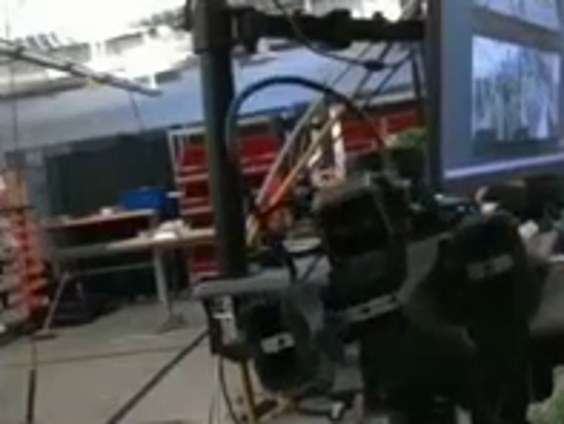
So how far away from us is the surface at (330, 319) in this picture?
1) 97.4 cm 2) 57.8 cm 3) 276.6 cm 4) 164.1 cm
2
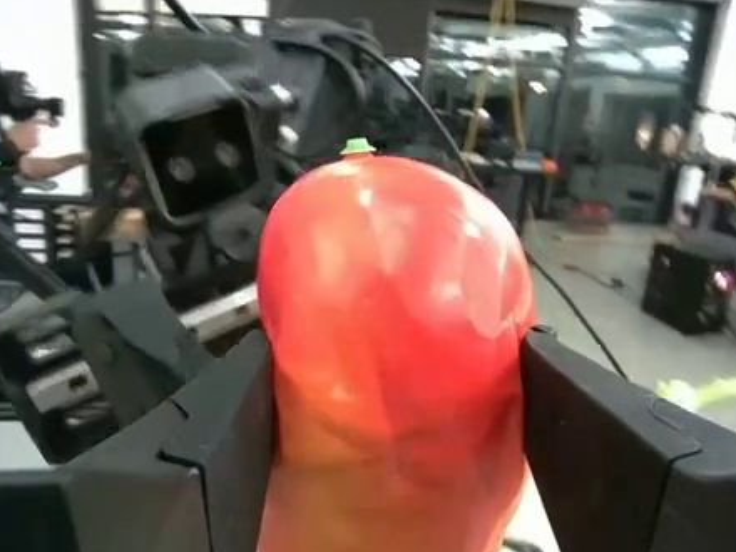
So how far away from us is the surface at (728, 375) in this picture?
1) 275.9 cm 2) 540.4 cm
1
